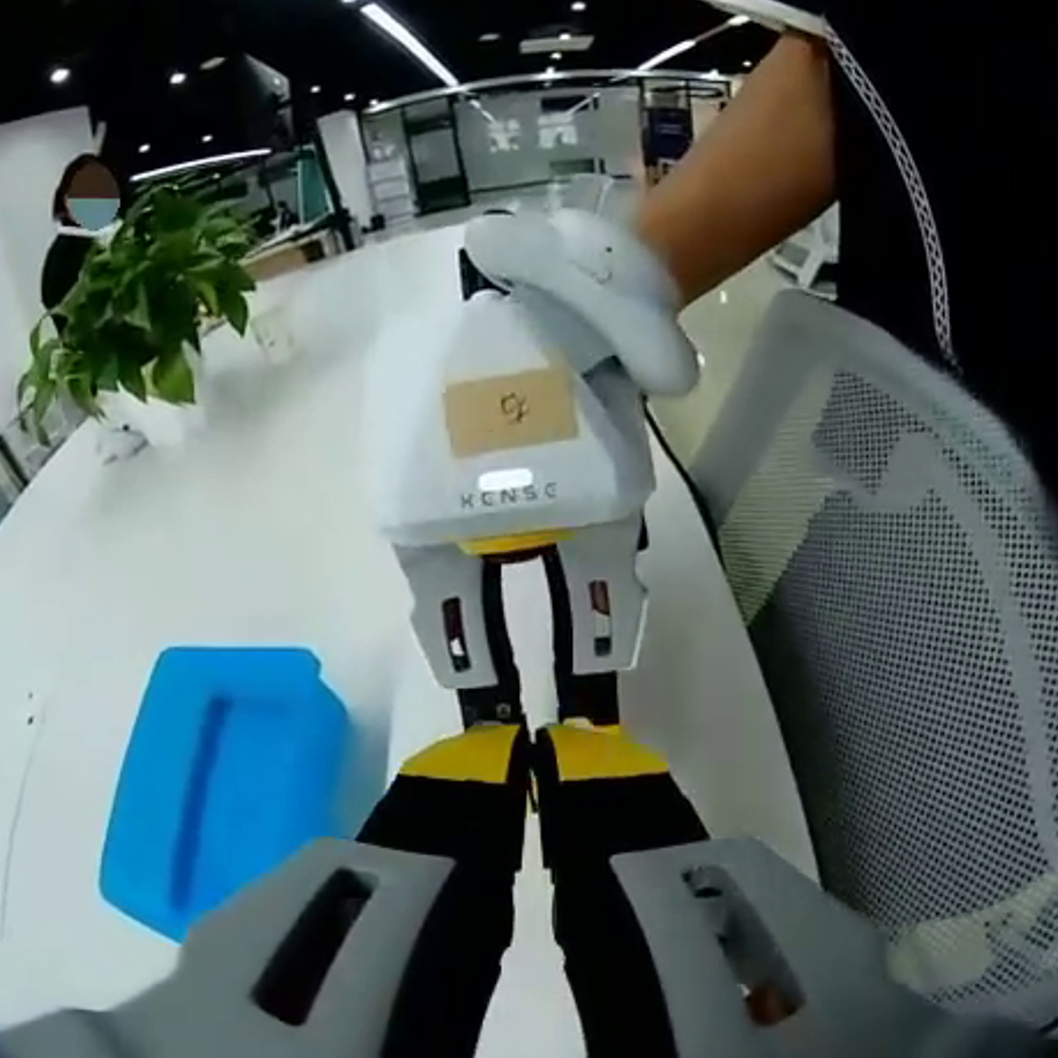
Which side border of the image, right or left, has more space between it and the blue plastic container located at (234, 758)? Format: JSON
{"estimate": "right"}
If you guide a person facing the camera toward the blue plastic container located at (234, 758) by clock directions, with 12 straight ahead, is it closer to 9 o'clock or 3 o'clock? Format: JSON
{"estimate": "3 o'clock"}
